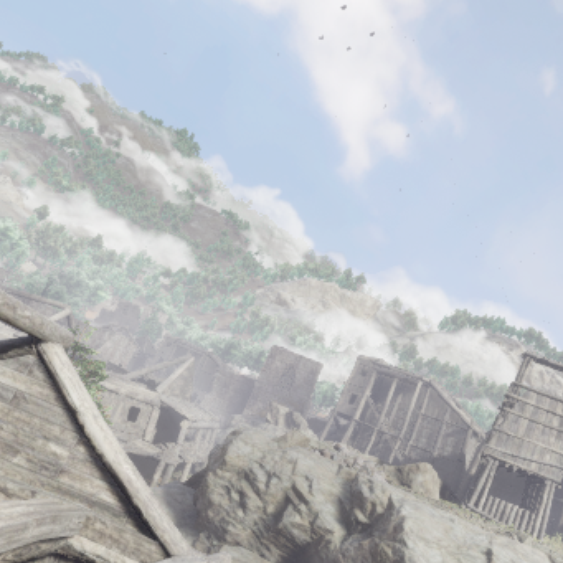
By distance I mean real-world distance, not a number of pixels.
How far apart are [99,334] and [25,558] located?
5512 cm

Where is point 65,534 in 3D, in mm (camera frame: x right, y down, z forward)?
(-3532, 4336, 9194)

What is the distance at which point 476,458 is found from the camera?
33.0 meters

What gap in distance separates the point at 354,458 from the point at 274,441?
11.7 ft

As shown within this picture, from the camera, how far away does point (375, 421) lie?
46.5 metres

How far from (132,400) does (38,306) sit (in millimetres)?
22325

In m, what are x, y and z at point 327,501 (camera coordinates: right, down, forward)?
(1.70, 8.01, 18.10)

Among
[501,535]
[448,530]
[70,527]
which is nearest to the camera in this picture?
[70,527]

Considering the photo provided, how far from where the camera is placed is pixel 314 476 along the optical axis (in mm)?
18897

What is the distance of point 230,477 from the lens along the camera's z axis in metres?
19.7

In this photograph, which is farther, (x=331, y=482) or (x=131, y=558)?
(x=331, y=482)

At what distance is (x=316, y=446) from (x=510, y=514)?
9.47 m

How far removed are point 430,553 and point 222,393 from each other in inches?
1900

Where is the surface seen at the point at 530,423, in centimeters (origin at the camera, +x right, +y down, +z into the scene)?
(1197, 692, 2296)

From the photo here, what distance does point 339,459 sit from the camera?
2045 centimetres

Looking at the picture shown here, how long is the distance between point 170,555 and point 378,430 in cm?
3694

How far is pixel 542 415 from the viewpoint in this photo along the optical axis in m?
22.9

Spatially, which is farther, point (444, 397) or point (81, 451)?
point (444, 397)

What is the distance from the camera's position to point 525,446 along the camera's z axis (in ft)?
74.2

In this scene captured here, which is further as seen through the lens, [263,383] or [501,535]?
[263,383]

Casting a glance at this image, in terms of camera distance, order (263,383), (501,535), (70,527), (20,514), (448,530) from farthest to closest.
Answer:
1. (263,383)
2. (501,535)
3. (448,530)
4. (70,527)
5. (20,514)

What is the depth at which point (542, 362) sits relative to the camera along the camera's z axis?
2507cm

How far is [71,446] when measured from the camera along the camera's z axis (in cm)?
1031
